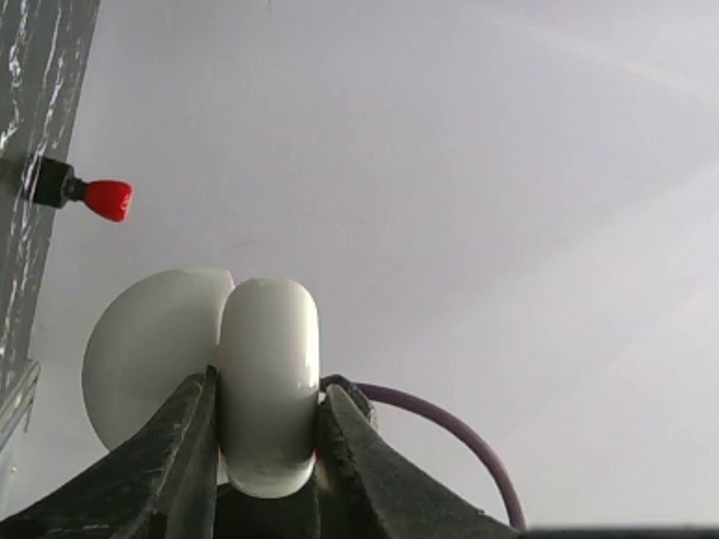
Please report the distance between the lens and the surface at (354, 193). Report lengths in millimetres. 782 millimetres
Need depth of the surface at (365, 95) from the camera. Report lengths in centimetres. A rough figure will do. 76 centimetres
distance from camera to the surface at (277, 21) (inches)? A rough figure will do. 28 inches
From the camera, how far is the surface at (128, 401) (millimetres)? 151 millimetres
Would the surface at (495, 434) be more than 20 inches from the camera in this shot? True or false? true
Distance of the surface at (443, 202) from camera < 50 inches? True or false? true
